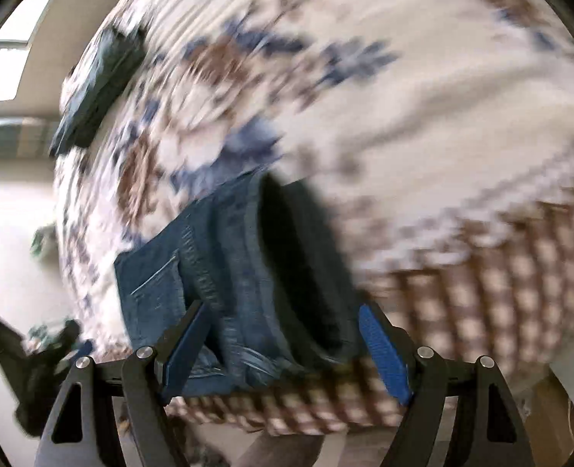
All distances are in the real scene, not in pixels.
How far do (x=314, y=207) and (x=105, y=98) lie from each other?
0.552 m

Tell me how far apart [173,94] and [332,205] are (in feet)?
0.934

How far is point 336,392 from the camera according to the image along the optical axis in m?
0.191

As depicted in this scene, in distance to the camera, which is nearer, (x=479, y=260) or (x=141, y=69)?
(x=479, y=260)

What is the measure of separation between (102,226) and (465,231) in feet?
1.926

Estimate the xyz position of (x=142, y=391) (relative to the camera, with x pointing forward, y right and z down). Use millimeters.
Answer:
(48, -42, 46)

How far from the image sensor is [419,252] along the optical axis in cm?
16.6

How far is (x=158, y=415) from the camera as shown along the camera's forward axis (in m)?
0.041

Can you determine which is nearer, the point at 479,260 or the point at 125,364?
the point at 125,364

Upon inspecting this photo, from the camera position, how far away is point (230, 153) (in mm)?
231

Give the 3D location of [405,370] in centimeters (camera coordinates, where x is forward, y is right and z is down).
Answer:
(5.9, 3.8, 4.3)

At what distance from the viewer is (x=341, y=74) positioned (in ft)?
0.586

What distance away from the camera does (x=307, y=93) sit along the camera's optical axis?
19.3 centimetres

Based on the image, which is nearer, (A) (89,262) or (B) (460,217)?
(B) (460,217)

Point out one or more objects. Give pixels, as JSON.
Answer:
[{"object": "jeans", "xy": [224, 264]}, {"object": "window", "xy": [6, 42]}]

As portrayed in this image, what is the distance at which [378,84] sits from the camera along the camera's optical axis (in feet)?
0.547

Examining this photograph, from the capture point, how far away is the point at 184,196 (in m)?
0.262

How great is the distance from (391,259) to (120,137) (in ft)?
1.607
